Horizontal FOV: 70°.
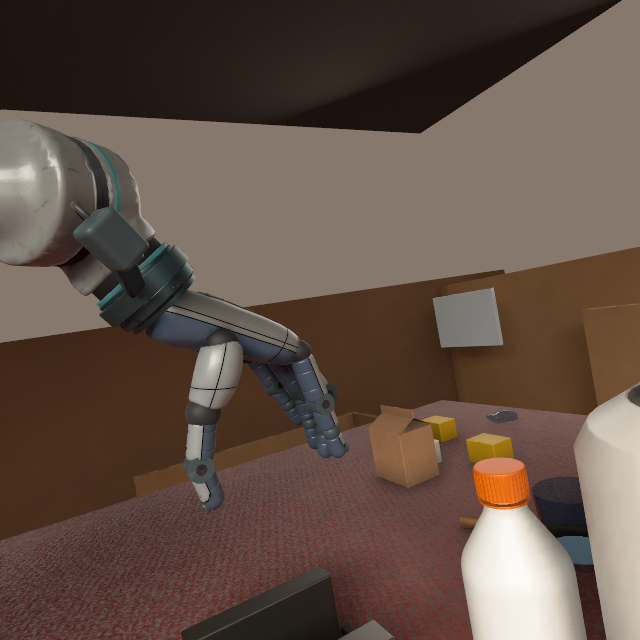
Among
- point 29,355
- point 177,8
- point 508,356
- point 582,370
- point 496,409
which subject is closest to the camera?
point 496,409

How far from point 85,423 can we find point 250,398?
0.69 meters

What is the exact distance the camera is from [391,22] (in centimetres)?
190.1

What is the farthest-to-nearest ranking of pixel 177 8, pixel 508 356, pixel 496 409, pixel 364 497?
pixel 508 356 → pixel 177 8 → pixel 496 409 → pixel 364 497

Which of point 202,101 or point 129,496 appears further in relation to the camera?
point 202,101

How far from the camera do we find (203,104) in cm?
230.2

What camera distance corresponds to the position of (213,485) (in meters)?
0.29

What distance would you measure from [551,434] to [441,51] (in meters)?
2.01

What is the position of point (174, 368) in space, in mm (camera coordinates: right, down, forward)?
(-630, 210, 1978)

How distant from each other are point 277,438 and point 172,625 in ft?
4.78

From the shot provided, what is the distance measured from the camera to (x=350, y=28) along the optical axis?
74.56 inches

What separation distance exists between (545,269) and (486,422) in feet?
4.50

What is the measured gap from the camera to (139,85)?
2040 mm

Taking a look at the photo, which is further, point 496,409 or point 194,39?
point 194,39

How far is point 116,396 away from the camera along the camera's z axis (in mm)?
1862

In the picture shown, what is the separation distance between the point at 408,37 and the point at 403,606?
222.7 cm

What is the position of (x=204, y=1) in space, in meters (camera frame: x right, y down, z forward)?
(-0.405, -1.116, 1.600)

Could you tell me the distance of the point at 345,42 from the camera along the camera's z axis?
78.16 inches

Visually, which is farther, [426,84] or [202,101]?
[426,84]

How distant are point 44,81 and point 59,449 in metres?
1.50

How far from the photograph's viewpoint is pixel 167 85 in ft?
6.82

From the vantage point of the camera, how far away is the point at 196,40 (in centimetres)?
180.1

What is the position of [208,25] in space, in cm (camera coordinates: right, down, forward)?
(-42.2, -111.4, 172.7)
